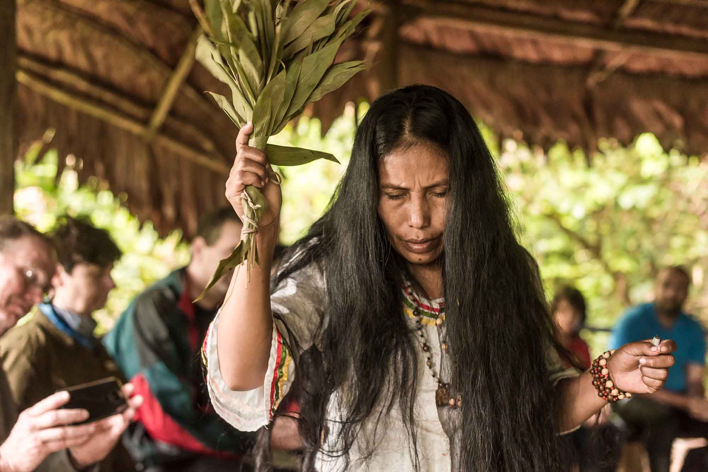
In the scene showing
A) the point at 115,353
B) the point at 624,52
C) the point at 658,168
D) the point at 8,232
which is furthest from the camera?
the point at 658,168

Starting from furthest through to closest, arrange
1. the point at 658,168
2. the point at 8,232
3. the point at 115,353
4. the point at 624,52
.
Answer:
1. the point at 658,168
2. the point at 624,52
3. the point at 115,353
4. the point at 8,232

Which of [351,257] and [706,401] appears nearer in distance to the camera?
[351,257]

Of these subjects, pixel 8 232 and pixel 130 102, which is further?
pixel 130 102

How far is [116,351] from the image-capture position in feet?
11.6

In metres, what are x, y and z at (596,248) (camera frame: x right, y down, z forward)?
(2.90, 0.15, 9.07)

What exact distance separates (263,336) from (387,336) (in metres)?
0.38

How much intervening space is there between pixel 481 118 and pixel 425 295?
9.55 feet

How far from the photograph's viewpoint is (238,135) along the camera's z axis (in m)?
1.42

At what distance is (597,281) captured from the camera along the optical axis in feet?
29.4

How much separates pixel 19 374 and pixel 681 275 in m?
3.91

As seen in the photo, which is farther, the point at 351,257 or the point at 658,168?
the point at 658,168

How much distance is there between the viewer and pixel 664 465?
410 cm

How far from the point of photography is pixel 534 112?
457 cm

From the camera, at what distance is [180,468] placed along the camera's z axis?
3240 mm

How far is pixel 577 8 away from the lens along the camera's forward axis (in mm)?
3980

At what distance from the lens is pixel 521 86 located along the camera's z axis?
4465 mm

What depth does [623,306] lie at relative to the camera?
905 cm

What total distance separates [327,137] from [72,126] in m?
4.77

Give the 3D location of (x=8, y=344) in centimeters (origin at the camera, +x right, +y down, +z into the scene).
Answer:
(-115, 36, 253)

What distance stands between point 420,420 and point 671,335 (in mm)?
3669

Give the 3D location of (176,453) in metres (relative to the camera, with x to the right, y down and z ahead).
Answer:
(-0.76, 0.93, 3.24)

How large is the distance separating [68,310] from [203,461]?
853 mm
